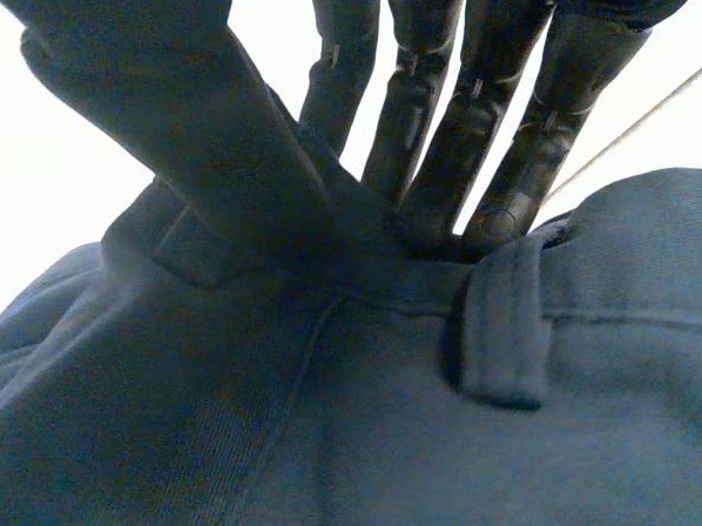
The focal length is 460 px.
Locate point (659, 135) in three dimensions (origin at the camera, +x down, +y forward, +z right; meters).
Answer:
(-0.197, 0.704, 0.476)

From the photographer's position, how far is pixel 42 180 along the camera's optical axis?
56.6 cm

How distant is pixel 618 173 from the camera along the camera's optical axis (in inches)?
29.57

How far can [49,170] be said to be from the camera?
22.04 inches

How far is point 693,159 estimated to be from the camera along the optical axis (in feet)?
2.27

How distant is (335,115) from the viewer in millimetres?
139

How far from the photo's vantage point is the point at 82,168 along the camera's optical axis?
0.57 metres

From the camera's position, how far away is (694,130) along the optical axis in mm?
678

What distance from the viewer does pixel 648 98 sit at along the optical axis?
69.1 cm

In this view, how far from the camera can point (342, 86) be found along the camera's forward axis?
138 mm
